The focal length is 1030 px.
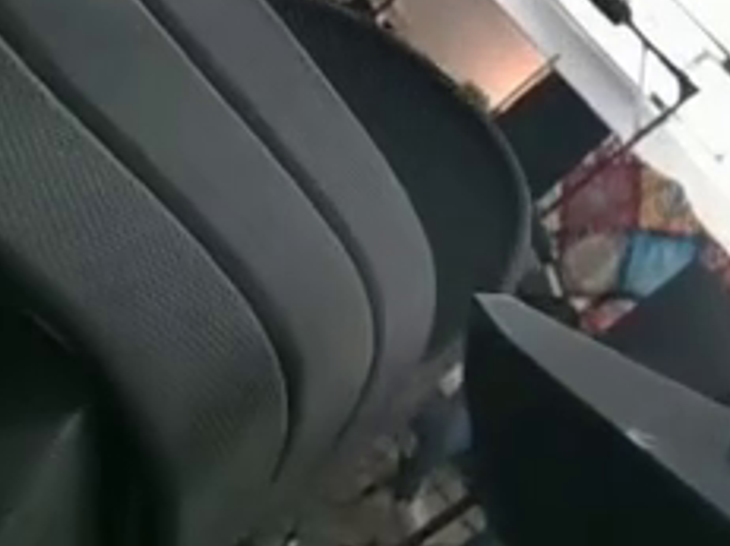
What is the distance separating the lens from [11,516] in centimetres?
6.1

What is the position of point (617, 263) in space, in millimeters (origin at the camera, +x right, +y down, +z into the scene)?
(1064, -55, 4618)

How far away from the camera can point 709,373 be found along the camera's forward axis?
3.026 metres

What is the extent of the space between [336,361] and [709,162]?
4.951m

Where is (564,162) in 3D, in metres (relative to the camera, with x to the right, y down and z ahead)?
(0.848, -0.490, 4.597)

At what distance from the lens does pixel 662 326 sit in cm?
302.9

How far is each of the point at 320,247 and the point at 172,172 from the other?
0.070 ft

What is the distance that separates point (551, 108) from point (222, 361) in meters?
4.582

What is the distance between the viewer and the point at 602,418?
0.273 feet

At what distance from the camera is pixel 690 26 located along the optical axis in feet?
15.614

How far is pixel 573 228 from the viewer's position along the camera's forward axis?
453.1 cm

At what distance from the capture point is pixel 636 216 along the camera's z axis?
4.595 meters

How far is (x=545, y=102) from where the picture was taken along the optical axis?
14.940 feet

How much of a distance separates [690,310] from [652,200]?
5.481 feet

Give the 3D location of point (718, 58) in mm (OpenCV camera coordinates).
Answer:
(1555, -965, 4732)

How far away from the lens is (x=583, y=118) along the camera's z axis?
455.4cm
